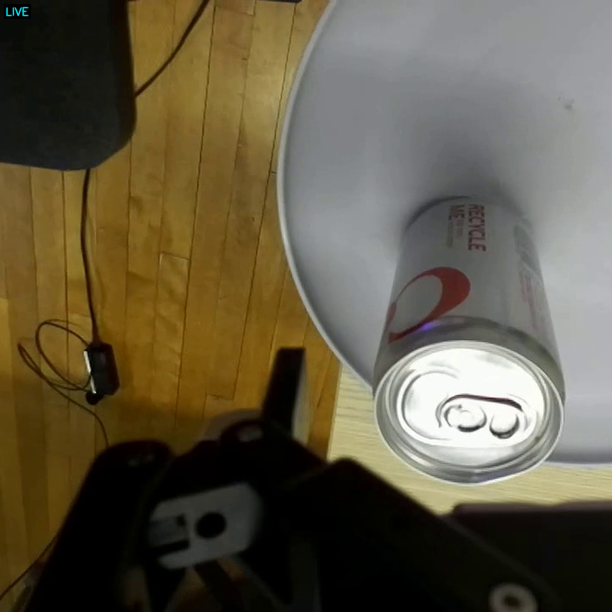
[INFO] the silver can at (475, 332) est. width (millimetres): 55
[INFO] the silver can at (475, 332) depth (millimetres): 176
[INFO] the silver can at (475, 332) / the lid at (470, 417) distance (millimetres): 25
